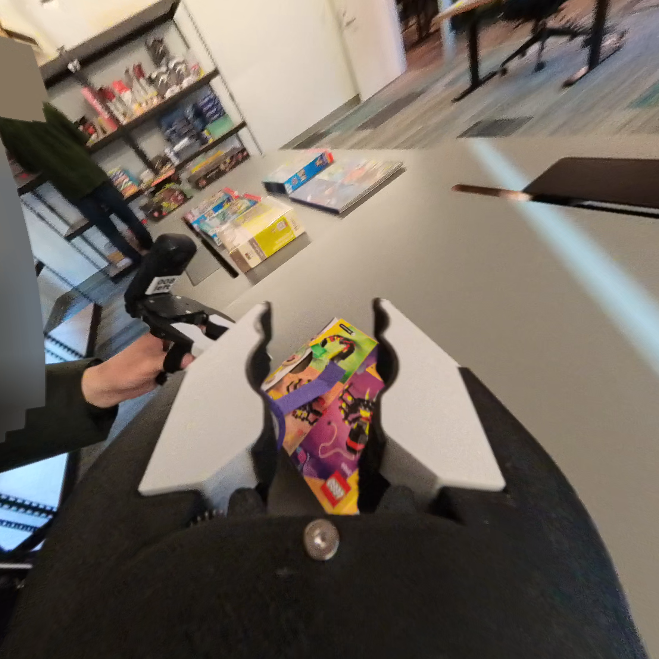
Q: Point (x=421, y=213) and point (x=233, y=9): which one is nearer to the camera? Return JSON.
A: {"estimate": "point (x=421, y=213)"}
Q: Report the depth value at point (x=372, y=121). (in m) Return JSON.
A: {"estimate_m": 3.78}
Q: Of point (x=527, y=390) and point (x=411, y=2), which one is farther from the camera? Return JSON.
A: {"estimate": "point (x=411, y=2)"}
Q: I'd like to know which is nearer the camera: point (x=209, y=240) or point (x=83, y=302). Return JSON.
A: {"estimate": "point (x=209, y=240)"}
Q: Give the 3D distance separating point (x=209, y=240) and point (x=411, y=2). (in m) Return JSON.
A: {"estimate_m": 6.16}
